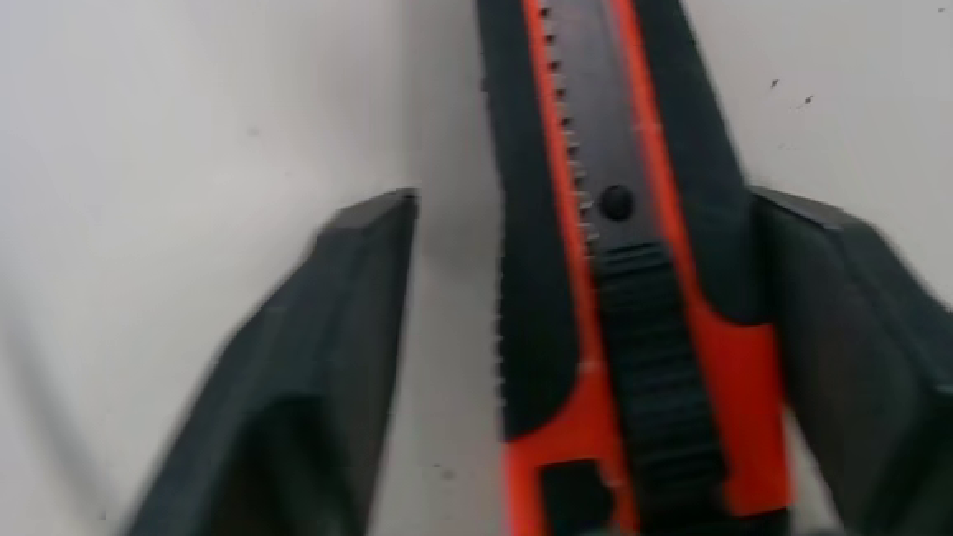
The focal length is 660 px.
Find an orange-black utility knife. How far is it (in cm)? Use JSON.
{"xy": [638, 348], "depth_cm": 8.3}
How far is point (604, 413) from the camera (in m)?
0.081
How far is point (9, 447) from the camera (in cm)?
9.7
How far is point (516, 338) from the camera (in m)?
0.084
